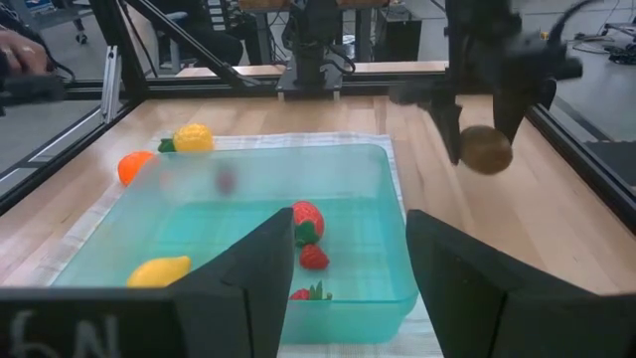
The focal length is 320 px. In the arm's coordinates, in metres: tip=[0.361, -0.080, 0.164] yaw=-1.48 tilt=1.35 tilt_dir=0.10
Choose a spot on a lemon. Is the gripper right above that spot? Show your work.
Lemon: pixel (160, 271)
Where the gripper would land: below the picture
Gap right in the picture ≈ -0.141 m
Gap up in the picture ≈ 0.095 m
Picture right, in the arm's axes = (cos(yaw), sin(yaw)) = (cos(-1.48), sin(-1.48)) = (0.091, -0.996)
Picture up, in the arm's axes = (-sin(yaw), cos(yaw)) = (0.996, 0.091)
Move = gap right × picture right + gap up × picture up = -0.141 × (0.091, -0.996) + 0.095 × (0.996, 0.091) = (0.082, 0.149) m
Goal = tip + move = (0.361, -0.080) + (0.082, 0.149) = (0.443, 0.069) m
Length of the move = √(0.082² + 0.149²) = 0.170 m
Lined up (within 0.02 m)? 0.170 ≥ 0.02, so no
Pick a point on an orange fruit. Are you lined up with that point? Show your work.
Orange fruit: pixel (131, 163)
Where the gripper would land: below the picture
Gap right in the picture ≈ -0.247 m
Gap up in the picture ≈ 0.264 m
Picture right, in the arm's axes = (cos(yaw), sin(yaw)) = (cos(-1.48), sin(-1.48)) = (0.091, -0.996)
Picture up, in the arm's axes = (-sin(yaw), cos(yaw)) = (0.996, 0.091)
Move = gap right × picture right + gap up × picture up = -0.247 × (0.091, -0.996) + 0.264 × (0.996, 0.091) = (0.240, 0.270) m
Goal = tip + move = (0.361, -0.080) + (0.240, 0.270) = (0.601, 0.190) m
Length of the move = √(0.240² + 0.270²) = 0.361 m
Lined up (within 0.02 m)? 0.361 ≥ 0.02, so no
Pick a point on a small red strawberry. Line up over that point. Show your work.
Small red strawberry: pixel (314, 260)
Where the gripper would land: below the picture
Gap right in the picture ≈ -0.017 m
Gap up in the picture ≈ 0.123 m
Picture right, in the arm's axes = (cos(yaw), sin(yaw)) = (cos(-1.48), sin(-1.48)) = (0.091, -0.996)
Picture up, in the arm's axes = (-sin(yaw), cos(yaw)) = (0.996, 0.091)
Move = gap right × picture right + gap up × picture up = -0.017 × (0.091, -0.996) + 0.123 × (0.996, 0.091) = (0.121, 0.028) m
Goal = tip + move = (0.361, -0.080) + (0.121, 0.028) = (0.482, -0.052) m
Length of the move = √(0.121² + 0.028²) = 0.124 m
Lined up already (within 0.02 m)? 0.124 ≥ 0.02, so no
